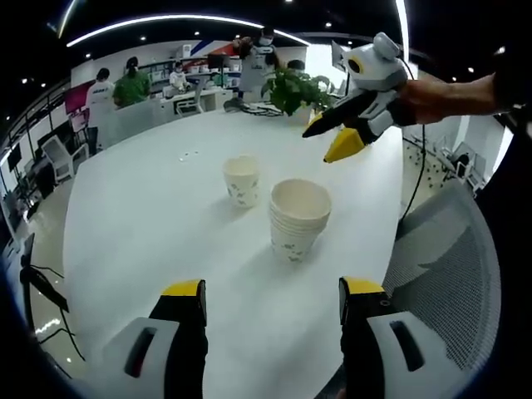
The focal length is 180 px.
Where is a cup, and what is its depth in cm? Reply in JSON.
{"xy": [243, 178], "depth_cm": 29.5}
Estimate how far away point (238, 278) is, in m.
0.23
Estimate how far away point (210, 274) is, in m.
0.23
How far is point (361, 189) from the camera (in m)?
0.42
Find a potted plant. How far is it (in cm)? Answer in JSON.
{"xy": [296, 93], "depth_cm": 71.1}
